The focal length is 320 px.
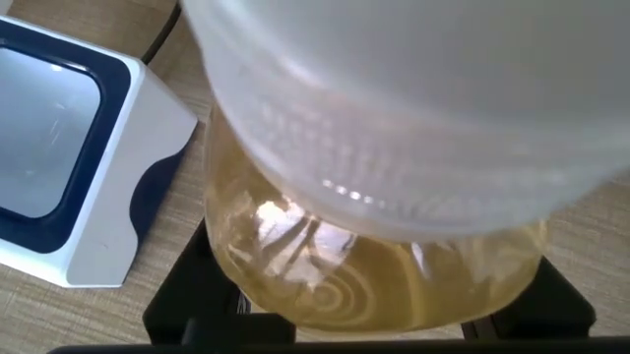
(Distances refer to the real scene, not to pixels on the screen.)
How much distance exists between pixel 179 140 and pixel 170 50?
0.076m

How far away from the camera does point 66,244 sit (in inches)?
4.89

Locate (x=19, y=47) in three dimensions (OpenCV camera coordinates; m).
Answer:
(-0.122, -0.053, 0.132)

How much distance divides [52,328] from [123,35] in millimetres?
180

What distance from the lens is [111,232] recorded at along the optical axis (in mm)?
143

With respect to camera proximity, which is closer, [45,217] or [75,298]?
[45,217]

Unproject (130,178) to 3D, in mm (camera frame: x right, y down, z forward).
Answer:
(-82, 1, 143)

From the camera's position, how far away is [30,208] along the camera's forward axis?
0.127 m

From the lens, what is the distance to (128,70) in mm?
131

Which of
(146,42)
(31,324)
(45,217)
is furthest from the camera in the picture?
(146,42)

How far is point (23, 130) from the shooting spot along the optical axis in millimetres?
133

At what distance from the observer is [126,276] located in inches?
6.81

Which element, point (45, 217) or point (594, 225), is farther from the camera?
point (594, 225)

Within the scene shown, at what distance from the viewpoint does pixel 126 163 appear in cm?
13.8

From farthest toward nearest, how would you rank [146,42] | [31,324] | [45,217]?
[146,42] > [31,324] > [45,217]

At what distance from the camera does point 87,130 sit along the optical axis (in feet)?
0.429

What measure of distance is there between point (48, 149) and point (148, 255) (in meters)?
0.073

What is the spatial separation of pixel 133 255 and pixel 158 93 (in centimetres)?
8.4

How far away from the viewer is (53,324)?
0.169 m

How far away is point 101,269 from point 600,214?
0.264m

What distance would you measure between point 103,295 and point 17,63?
0.392 feet

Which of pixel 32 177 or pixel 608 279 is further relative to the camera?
pixel 608 279

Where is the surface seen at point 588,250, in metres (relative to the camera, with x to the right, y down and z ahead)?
(0.153, 0.042, 0.178)
